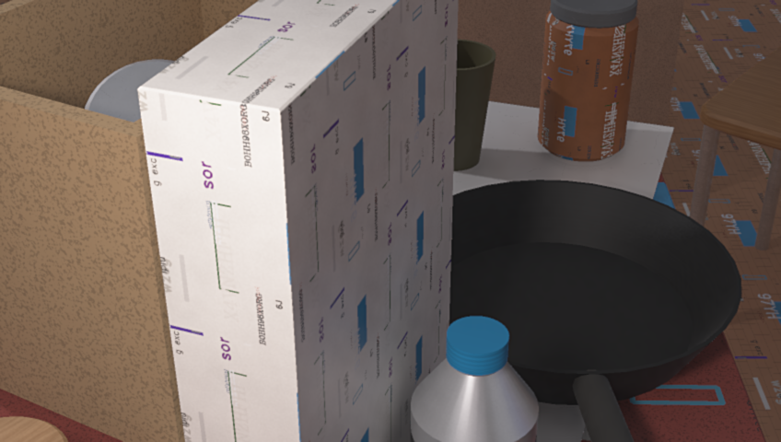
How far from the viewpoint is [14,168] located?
60.2cm

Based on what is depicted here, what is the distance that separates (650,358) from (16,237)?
1.350ft

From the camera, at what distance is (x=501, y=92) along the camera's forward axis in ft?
7.52

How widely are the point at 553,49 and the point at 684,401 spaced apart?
35.8cm

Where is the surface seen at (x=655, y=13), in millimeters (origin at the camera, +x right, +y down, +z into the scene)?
(529, -415, 2194)

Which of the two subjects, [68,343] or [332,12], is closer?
[332,12]

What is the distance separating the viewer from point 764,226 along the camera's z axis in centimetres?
227.6

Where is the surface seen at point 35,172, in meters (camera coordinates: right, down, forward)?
(-0.192, -0.026, 0.595)

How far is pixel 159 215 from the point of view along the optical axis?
40.5 centimetres

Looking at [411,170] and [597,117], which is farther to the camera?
[597,117]

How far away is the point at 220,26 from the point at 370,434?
442mm

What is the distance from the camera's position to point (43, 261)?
0.63 m

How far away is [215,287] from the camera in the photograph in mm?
413

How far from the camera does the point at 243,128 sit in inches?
14.62

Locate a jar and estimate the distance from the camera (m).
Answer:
(587, 77), 0.935 m

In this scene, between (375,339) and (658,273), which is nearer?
(375,339)

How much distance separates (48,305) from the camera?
2.124ft

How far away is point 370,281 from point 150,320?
0.17 meters
